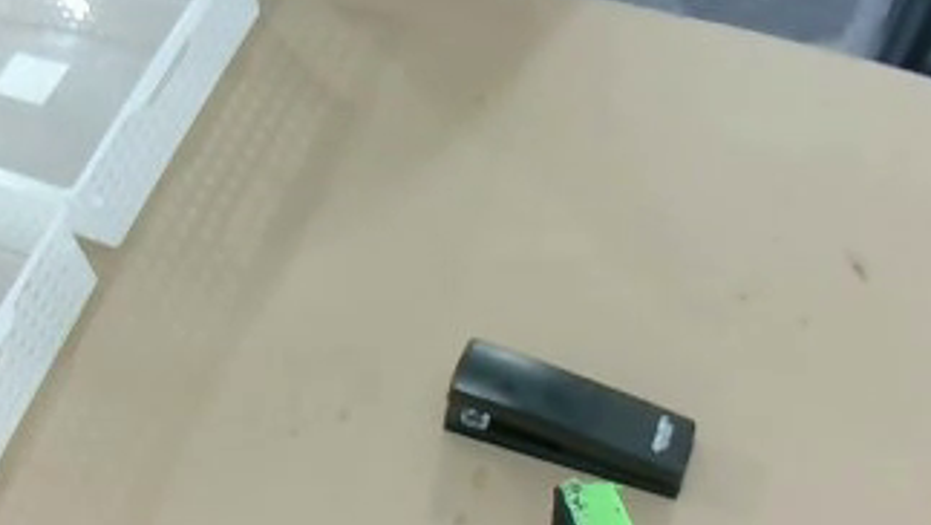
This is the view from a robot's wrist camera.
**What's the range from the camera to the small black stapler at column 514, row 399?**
45.7cm.

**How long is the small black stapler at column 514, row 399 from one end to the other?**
11.0cm.

